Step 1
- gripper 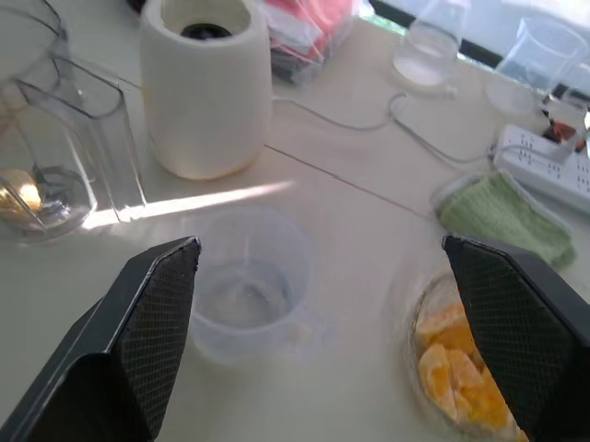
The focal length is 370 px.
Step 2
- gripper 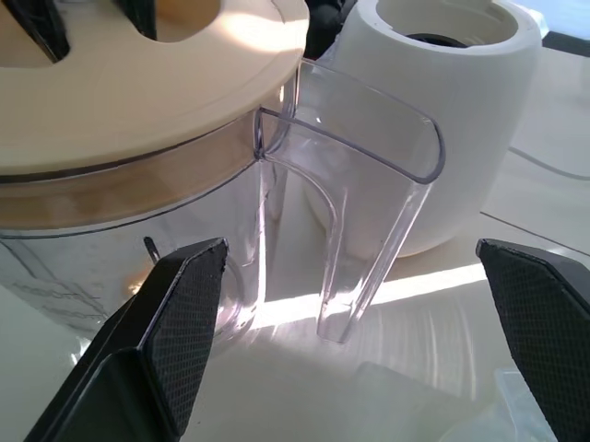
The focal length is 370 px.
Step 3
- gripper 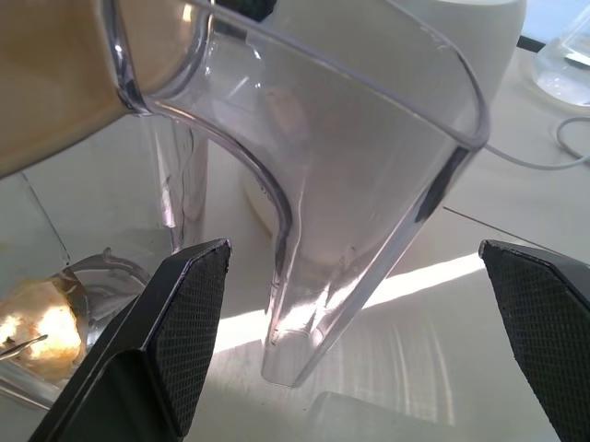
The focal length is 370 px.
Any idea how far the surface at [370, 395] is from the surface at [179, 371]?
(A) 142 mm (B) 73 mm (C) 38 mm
(A) 142 mm
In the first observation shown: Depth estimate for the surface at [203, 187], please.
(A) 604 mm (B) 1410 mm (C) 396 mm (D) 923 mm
(C) 396 mm
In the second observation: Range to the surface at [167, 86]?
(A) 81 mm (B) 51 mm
(A) 81 mm
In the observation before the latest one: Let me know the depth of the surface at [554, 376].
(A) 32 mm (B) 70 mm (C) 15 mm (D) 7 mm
(B) 70 mm
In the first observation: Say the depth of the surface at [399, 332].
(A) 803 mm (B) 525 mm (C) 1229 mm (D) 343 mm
(D) 343 mm
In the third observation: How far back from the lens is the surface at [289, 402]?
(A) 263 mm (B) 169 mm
(B) 169 mm
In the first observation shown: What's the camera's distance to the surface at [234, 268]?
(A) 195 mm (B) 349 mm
(B) 349 mm
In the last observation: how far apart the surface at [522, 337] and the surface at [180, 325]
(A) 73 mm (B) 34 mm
(A) 73 mm
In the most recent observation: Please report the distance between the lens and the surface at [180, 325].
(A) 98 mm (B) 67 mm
(B) 67 mm
